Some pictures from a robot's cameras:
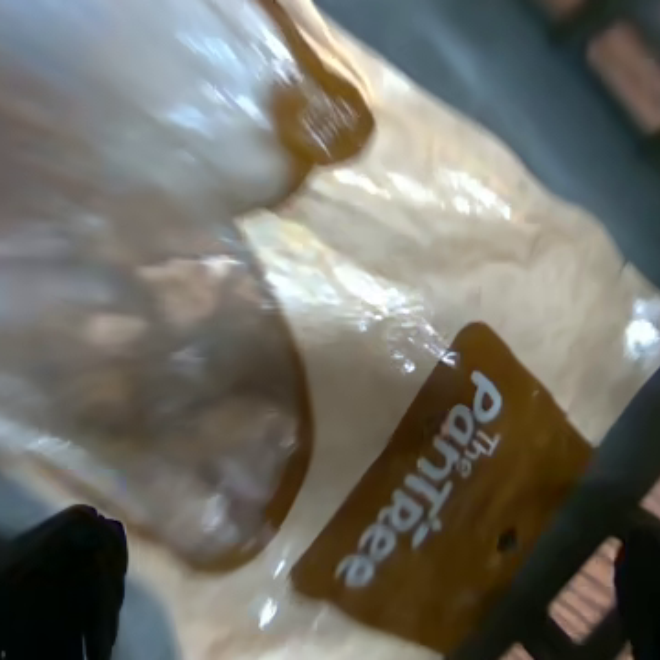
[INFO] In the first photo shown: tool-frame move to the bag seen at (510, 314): Right 3.4 centimetres, up 1.7 centimetres, forward 5.2 centimetres
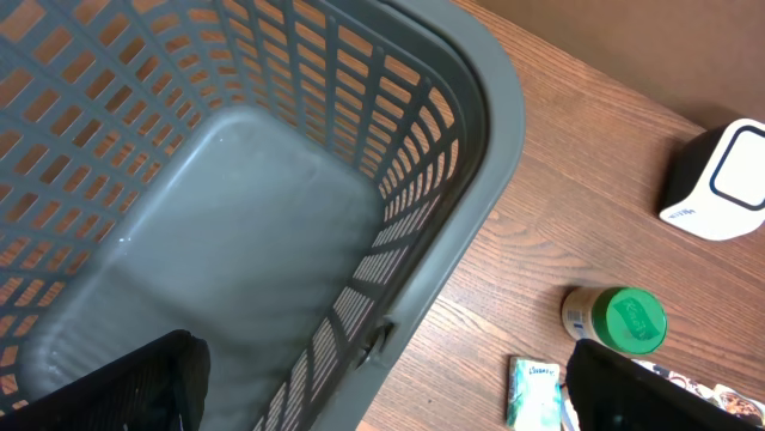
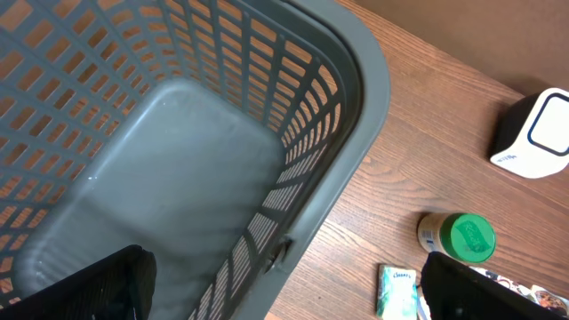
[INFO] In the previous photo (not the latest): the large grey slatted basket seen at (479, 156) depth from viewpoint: 18.9 centimetres
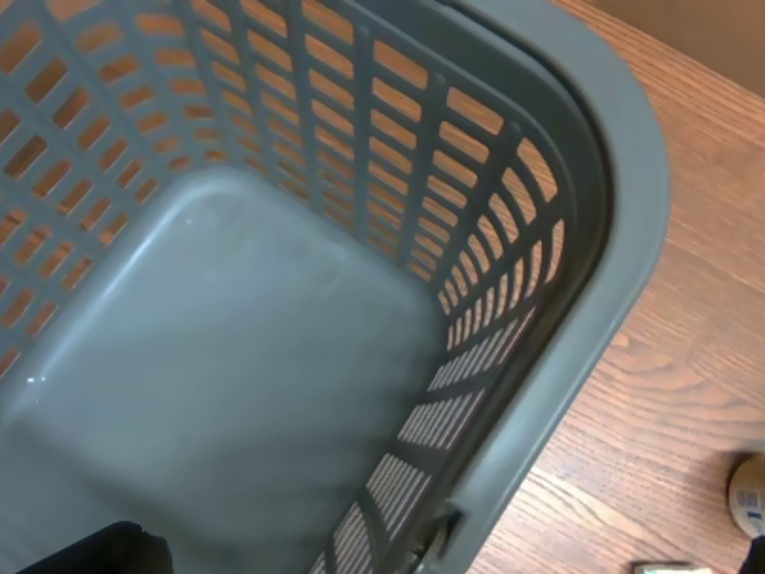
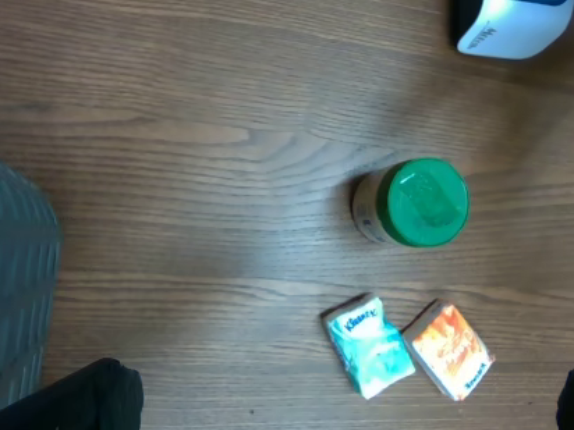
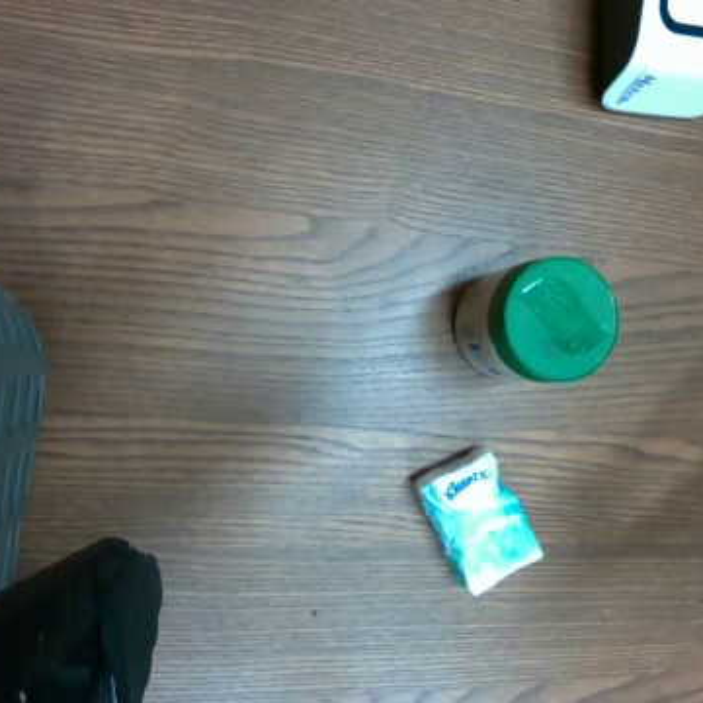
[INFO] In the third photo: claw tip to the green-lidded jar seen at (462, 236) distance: 38.0 centimetres
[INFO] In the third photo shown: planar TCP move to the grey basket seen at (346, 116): Right 4.5 centimetres, up 0.9 centimetres
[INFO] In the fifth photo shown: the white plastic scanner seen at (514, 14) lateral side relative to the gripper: Right
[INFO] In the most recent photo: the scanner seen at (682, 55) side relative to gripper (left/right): Right
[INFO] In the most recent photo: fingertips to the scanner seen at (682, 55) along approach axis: 34.5 centimetres
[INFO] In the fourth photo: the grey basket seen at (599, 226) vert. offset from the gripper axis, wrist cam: Up 2.0 centimetres
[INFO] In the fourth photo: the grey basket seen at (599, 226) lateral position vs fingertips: Right 4.8 centimetres
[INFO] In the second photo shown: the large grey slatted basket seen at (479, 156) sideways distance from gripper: Right 4.7 centimetres
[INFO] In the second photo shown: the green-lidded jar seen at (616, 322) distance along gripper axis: 22.7 centimetres
